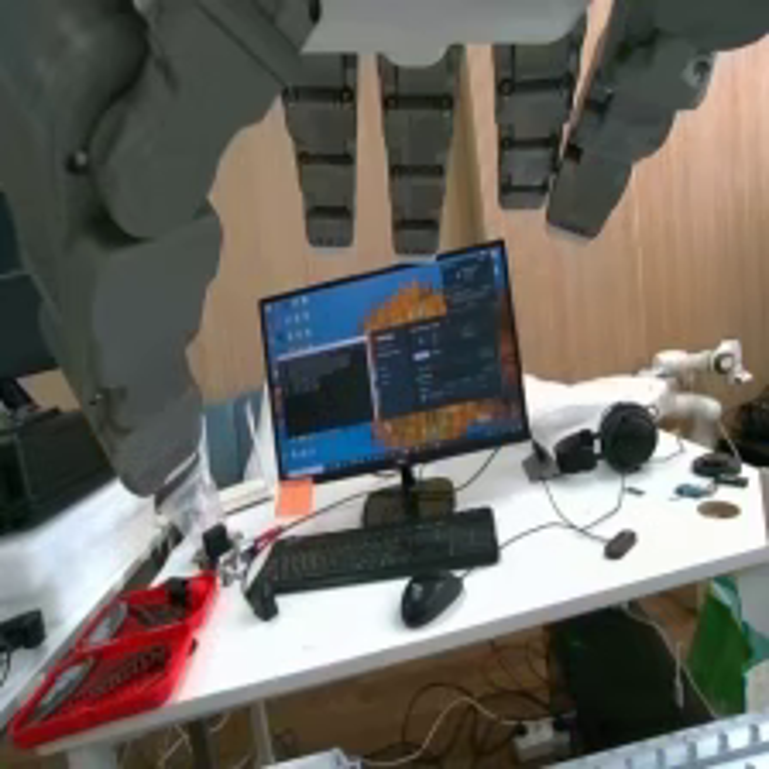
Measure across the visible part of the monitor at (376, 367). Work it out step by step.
True span: about 52.8 cm
Edges: (271, 381), (516, 350)
Span in the image = sqrt((516 - 271)^2 + (381 - 350)^2) = 247 px
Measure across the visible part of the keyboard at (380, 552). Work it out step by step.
True span: about 42.8 cm
Edges: (261, 570), (496, 535)
Span in the image = sqrt((496 - 261)^2 + (570 - 535)^2) = 238 px
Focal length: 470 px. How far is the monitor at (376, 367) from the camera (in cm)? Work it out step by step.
Distance from the camera = focal length * true span / span in the image = 470 * 52.8 / 247 = 100.5 cm
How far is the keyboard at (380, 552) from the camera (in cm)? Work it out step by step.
Distance from the camera = focal length * true span / span in the image = 470 * 42.8 / 238 = 84.5 cm
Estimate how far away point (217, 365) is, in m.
2.62
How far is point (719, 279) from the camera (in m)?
2.68
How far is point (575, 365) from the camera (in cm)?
256.2
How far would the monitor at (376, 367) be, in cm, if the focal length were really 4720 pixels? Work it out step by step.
Distance from the camera = focal length * true span / span in the image = 4720 * 52.8 / 247 = 1009.0 cm
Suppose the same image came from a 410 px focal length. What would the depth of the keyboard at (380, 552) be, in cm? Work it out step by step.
Distance from the camera = focal length * true span / span in the image = 410 * 42.8 / 238 = 73.7 cm
